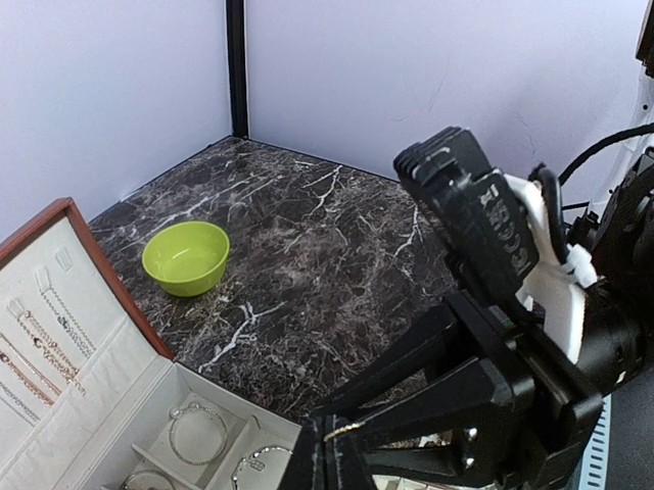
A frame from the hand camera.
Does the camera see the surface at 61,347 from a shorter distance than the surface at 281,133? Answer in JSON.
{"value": true}

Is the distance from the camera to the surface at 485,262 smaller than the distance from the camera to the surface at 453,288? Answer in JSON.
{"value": true}

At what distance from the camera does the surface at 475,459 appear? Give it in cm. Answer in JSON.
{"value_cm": 11.1}

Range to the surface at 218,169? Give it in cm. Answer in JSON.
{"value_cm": 67.0}

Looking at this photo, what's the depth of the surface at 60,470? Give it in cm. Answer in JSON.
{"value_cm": 18.9}

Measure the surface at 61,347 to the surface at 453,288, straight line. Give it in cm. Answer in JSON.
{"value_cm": 44.8}

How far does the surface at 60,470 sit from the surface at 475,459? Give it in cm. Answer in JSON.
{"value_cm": 29.8}

